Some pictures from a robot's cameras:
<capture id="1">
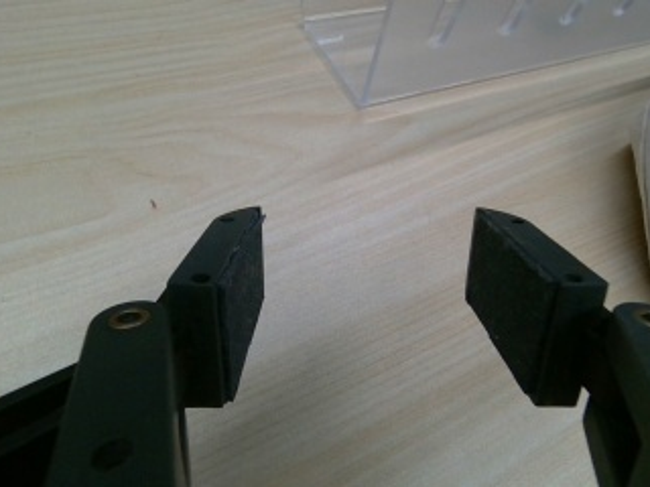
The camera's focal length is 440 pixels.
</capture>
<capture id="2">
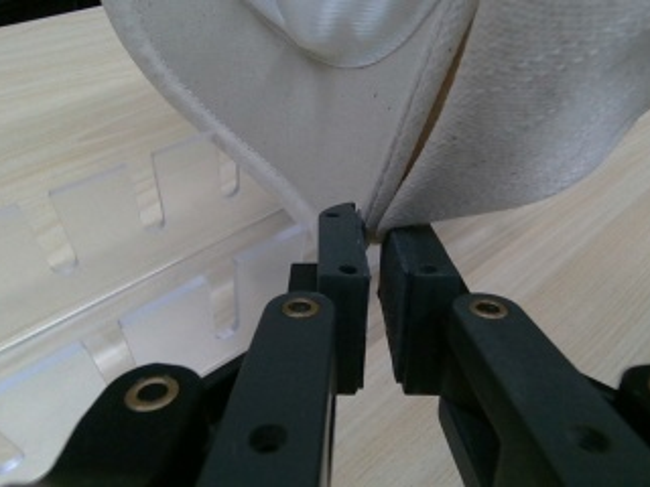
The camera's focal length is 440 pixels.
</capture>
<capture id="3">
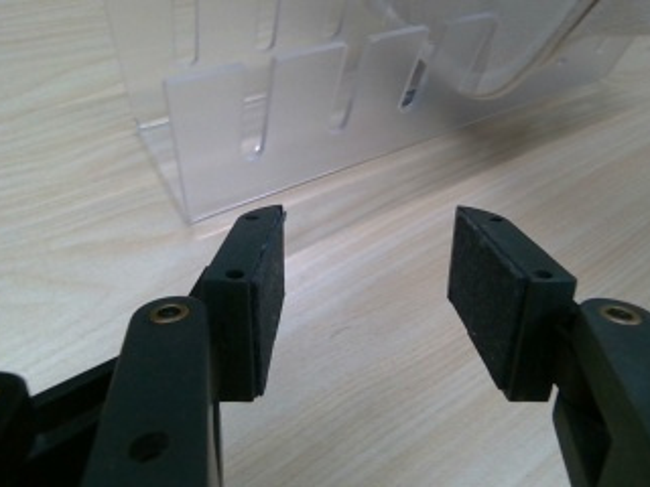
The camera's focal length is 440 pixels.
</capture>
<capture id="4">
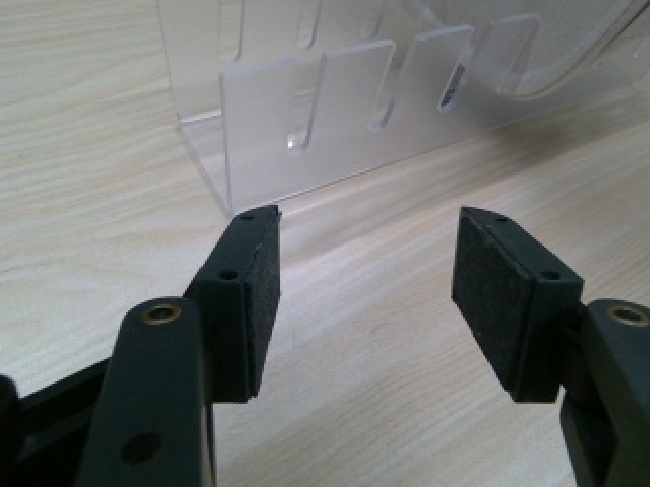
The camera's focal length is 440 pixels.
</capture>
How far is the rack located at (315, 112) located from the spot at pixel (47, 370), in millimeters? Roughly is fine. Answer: 124 mm.
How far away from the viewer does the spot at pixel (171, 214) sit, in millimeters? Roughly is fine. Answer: 185 mm.
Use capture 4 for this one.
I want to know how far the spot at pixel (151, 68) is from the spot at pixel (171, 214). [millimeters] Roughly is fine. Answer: 103 mm.
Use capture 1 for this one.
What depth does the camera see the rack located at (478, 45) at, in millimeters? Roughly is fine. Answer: 191 mm.
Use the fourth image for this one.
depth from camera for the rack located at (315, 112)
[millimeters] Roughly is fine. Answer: 161 mm.
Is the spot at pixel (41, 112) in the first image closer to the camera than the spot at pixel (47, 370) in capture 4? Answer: Nope.
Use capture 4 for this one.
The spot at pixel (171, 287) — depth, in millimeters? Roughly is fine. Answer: 165 mm.
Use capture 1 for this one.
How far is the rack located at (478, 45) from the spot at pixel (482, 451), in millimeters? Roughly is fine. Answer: 163 mm.
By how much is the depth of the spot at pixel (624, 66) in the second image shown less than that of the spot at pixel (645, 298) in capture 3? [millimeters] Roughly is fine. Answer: 119 mm.
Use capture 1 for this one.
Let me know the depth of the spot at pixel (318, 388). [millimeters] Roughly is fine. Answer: 130 mm.
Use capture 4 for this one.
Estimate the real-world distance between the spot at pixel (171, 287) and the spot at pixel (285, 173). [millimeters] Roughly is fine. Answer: 63 mm.
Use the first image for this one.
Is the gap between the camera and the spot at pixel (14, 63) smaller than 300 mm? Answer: Yep.
